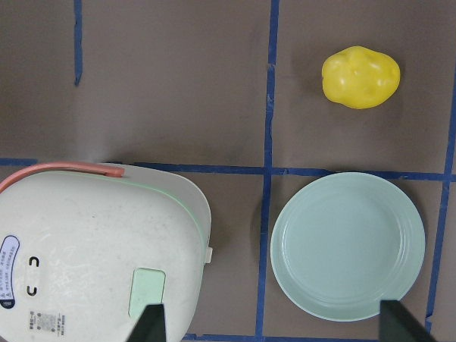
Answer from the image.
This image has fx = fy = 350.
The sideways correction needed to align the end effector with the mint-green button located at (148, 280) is 0.09 meters left.
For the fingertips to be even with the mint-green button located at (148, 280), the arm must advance 0.13 meters.
